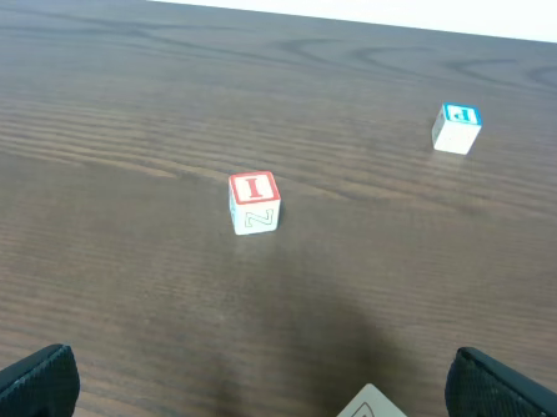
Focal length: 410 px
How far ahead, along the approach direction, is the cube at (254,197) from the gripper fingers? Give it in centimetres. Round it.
18 centimetres more.
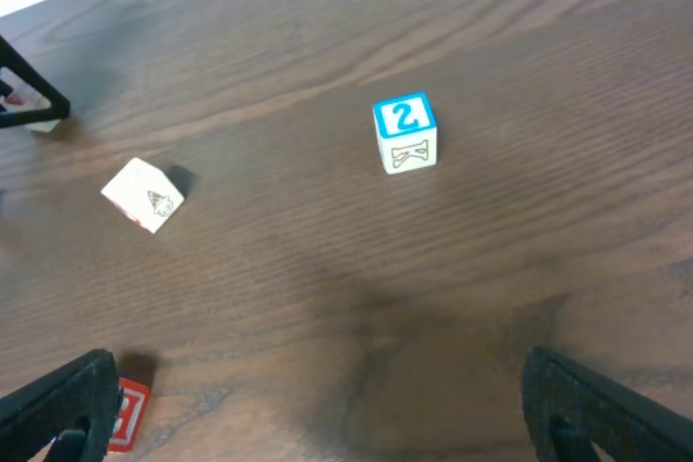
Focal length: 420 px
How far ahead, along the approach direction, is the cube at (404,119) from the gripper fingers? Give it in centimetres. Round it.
15 centimetres more.
